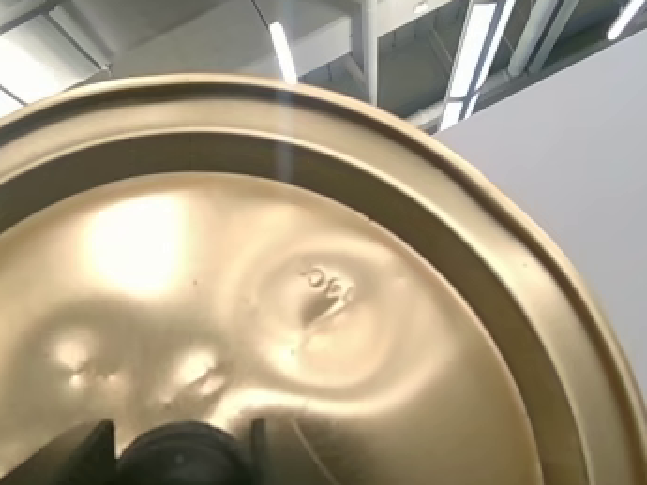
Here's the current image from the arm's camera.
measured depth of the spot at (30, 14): 2.0 m
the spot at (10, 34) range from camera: 2.0 m
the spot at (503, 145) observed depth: 0.6 m
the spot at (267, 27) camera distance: 2.5 m
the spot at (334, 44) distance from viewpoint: 2.8 m
